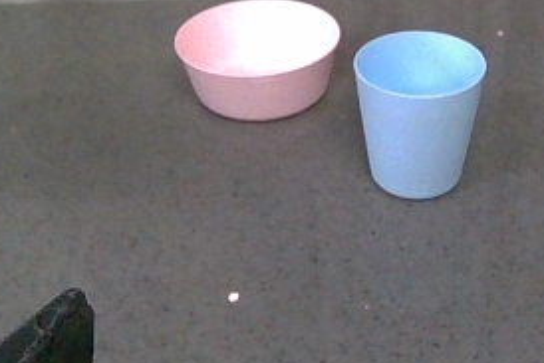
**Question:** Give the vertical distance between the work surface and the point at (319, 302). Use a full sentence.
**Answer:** Relative to the work surface, the height of the point at (319, 302) is 0 millimeters.

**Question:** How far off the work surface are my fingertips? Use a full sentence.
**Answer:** The tool tip's height over the work surface is 235 millimeters.

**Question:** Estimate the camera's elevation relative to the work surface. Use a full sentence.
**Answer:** The lens's height over the work surface is 309 millimeters.

